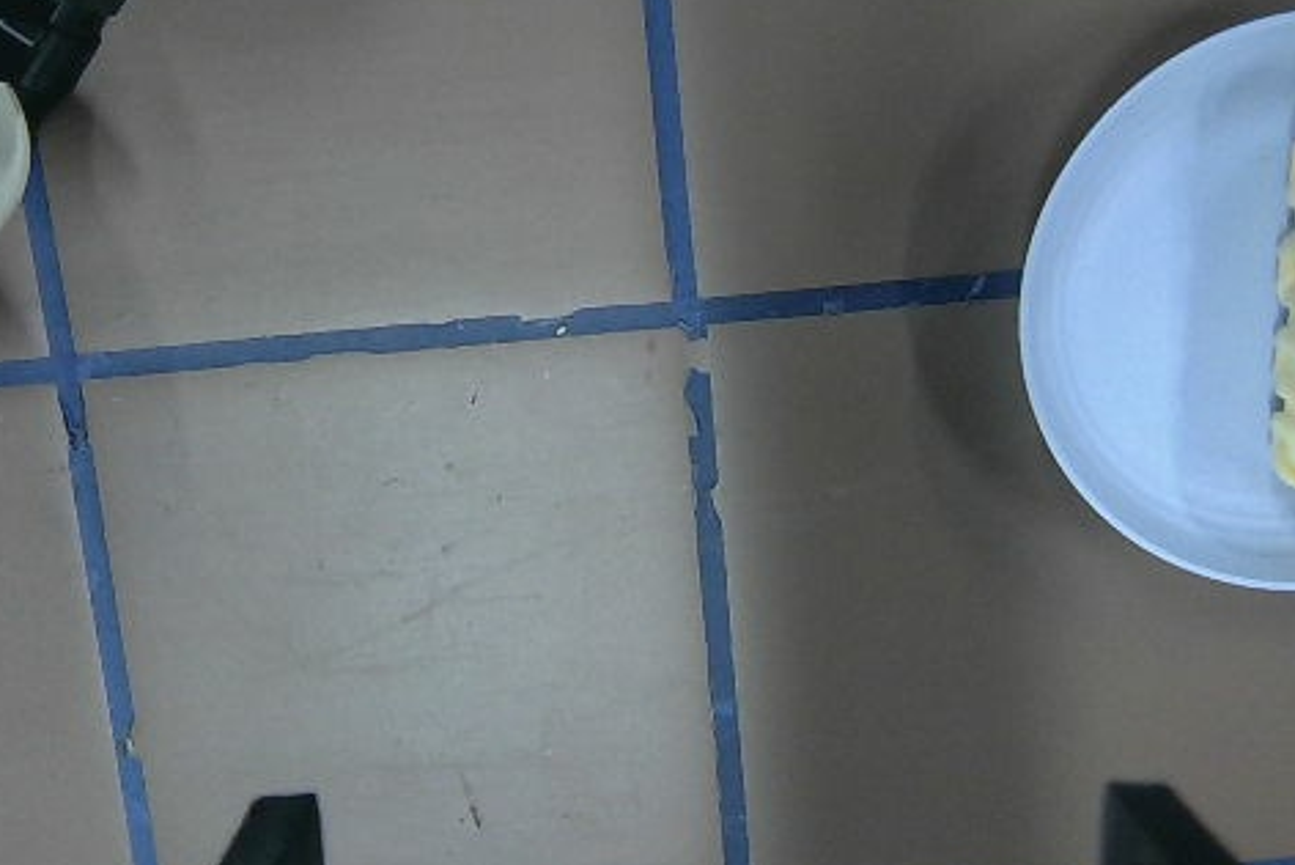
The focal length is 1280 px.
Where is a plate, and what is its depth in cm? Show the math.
Position in the image: (1164, 218)
Edge pixels: (1246, 23), (1246, 583)
Size in pixels = 583 - 23 = 560 px
Real size: about 20.0 cm
Depth = focal length * real size / size in pixels = 1280 * 20.0 / 560 = 45.7 cm
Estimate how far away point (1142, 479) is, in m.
0.479
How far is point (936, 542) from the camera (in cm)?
49.5
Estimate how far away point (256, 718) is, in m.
0.524
